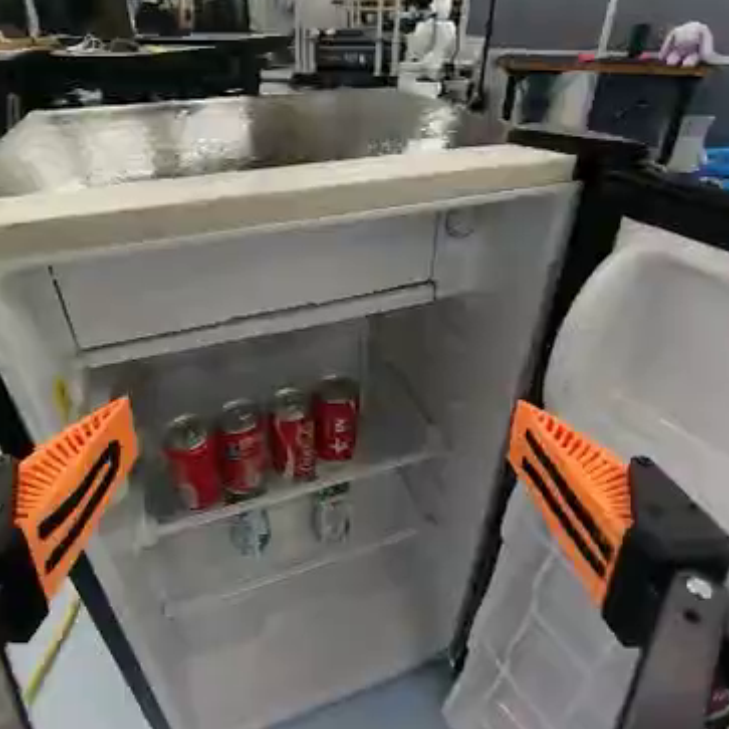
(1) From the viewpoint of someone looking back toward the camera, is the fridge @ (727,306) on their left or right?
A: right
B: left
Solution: B
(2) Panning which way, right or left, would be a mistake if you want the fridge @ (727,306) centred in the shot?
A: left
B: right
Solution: A
